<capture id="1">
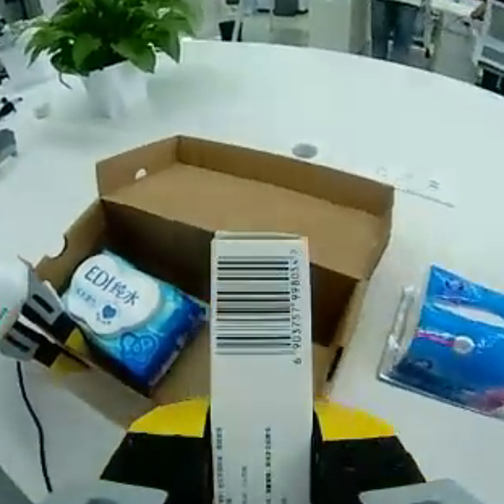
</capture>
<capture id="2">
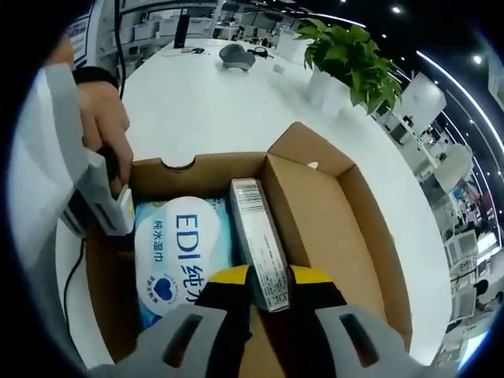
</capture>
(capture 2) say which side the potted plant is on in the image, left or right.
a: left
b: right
b
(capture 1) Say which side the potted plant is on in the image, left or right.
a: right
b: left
b
